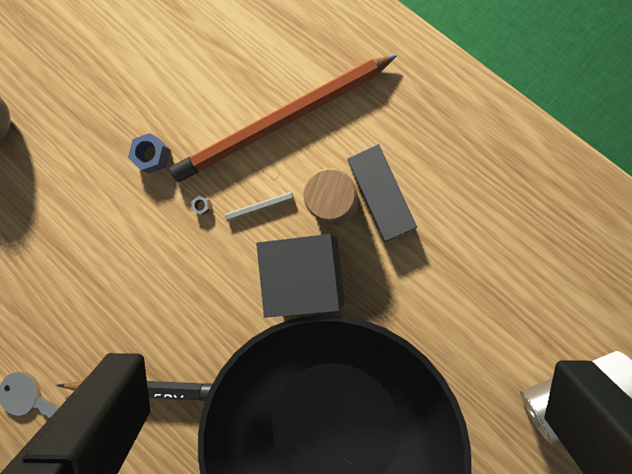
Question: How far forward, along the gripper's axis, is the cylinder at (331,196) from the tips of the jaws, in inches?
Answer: Looks like 4.5 inches.

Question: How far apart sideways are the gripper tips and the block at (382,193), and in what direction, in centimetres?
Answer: Close to 2.6 centimetres right.

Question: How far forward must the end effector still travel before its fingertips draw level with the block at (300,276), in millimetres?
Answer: Estimated 94 millimetres.

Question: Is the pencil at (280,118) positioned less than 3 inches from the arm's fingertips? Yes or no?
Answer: No

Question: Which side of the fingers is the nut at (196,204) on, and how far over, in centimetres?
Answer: Should be 7.9 centimetres left.

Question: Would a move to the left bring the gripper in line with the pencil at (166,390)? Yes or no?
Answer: Yes

